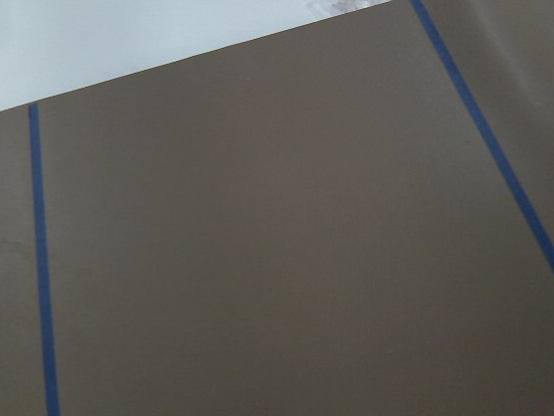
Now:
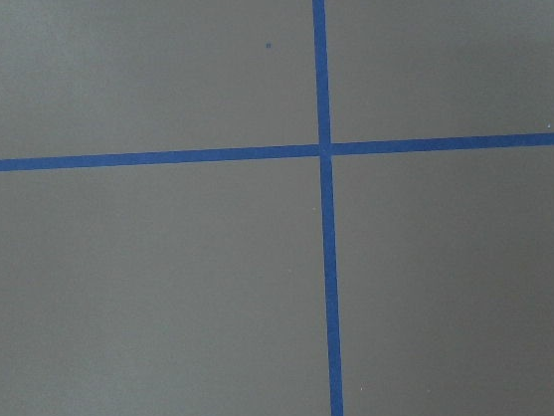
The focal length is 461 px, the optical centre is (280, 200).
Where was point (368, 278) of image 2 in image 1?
out of view
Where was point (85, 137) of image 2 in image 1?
out of view
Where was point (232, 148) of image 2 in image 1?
out of view
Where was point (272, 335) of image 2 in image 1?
out of view
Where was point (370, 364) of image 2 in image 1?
out of view
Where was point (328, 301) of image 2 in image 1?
out of view
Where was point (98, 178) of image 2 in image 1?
out of view
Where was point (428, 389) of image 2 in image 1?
out of view
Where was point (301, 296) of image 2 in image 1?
out of view
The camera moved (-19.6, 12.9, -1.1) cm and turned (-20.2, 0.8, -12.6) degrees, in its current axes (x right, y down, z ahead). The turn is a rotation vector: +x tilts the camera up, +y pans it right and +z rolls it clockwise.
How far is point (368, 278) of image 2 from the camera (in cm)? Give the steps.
Same point in image 1: out of view, so can't triangulate
Depth by eye ~ 37.9 cm
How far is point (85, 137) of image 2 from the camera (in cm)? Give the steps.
Same point in image 1: out of view, so can't triangulate
Depth by eye ~ 39.8 cm
